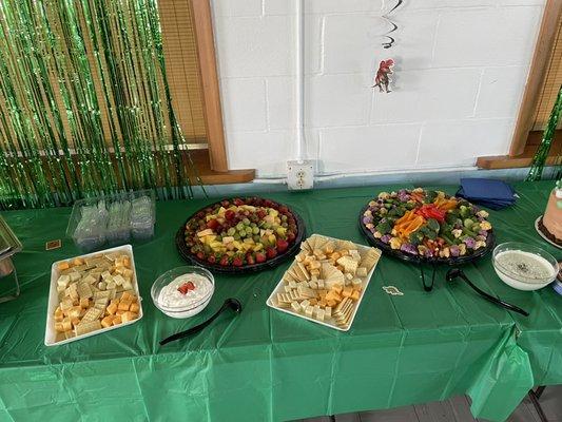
Question: How far back from the lens is the black serving tray seen at (x=425, y=259)?
Answer: 192 cm

Question: Checking: how far is the point at (x=410, y=144) from my camera right now?
Answer: 231 cm

Question: Estimate, in the real 3D scene, the distance from the fruit tray seen at (x=240, y=235) to the square white serving tray seen at (x=330, y=320).
Answer: 42 cm

Question: Which of the point at (x=344, y=191) and the square white serving tray seen at (x=330, y=320) is at the front, depth-wise?
Answer: The square white serving tray seen at (x=330, y=320)

Question: Would you say the white cheese platter seen at (x=326, y=282) lies more than 410 cm from where the camera is? Write 1 for yes and 0 for no.
Answer: 0

Question: What's the length of the vector from the black serving tray seen at (x=425, y=259) to the white cheese platter seen at (x=326, y=282)?
Answer: 33 cm

Question: The fruit tray seen at (x=240, y=235) — depth?
Answer: 198 cm

Question: Could you estimate how far the point at (x=325, y=202) is from the camera?
Answer: 227 cm

